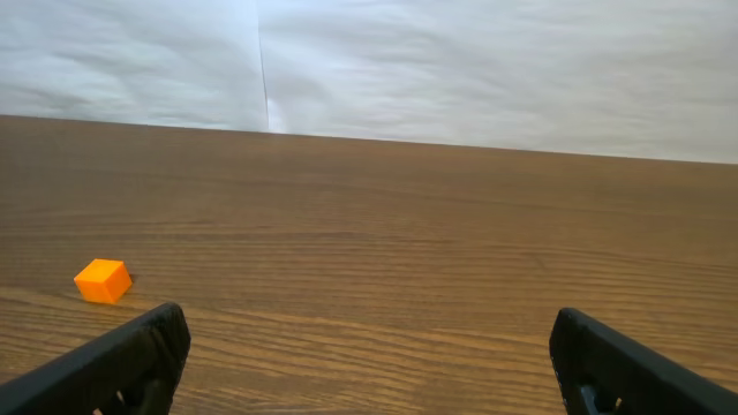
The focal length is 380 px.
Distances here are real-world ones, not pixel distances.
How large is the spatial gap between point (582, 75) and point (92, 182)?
0.70 metres

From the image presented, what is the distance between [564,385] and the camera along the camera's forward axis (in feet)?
0.30

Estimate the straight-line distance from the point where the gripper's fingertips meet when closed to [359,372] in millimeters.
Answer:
195

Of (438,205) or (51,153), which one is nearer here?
(438,205)

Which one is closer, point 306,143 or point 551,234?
point 551,234

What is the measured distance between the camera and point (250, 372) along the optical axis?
10.64 inches

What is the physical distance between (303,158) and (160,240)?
23.8 cm

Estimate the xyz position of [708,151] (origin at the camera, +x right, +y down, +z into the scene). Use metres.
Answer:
(0.538, -0.095, 0.591)

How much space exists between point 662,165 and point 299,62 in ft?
1.94

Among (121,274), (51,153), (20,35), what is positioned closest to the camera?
(121,274)

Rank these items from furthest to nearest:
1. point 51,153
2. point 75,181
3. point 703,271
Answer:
1. point 51,153
2. point 75,181
3. point 703,271

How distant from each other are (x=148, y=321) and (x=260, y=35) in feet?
1.88

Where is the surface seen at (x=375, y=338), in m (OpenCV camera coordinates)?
(0.006, 0.101, 0.300)

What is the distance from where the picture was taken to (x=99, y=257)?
37.3cm

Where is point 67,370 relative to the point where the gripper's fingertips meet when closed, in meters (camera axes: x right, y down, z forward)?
(-0.053, -0.002, -0.033)

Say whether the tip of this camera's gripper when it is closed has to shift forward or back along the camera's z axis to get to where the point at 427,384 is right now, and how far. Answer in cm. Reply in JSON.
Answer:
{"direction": "forward", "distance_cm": 16.8}

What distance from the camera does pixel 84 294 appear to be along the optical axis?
31.9cm

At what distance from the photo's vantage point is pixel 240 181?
1.666 feet

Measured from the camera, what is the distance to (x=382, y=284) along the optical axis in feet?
1.16

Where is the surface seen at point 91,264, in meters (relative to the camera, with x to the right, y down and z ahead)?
(-0.238, 0.046, 0.324)

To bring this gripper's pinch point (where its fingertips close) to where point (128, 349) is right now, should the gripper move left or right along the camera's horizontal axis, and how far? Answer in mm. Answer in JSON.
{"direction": "left", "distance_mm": 49}

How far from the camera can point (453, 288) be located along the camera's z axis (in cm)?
34.8

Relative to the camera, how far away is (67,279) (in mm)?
346

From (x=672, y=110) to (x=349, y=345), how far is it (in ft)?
1.97

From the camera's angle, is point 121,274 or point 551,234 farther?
point 551,234

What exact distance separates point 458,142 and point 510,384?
1.423 feet

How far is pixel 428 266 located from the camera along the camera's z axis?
37.4 cm
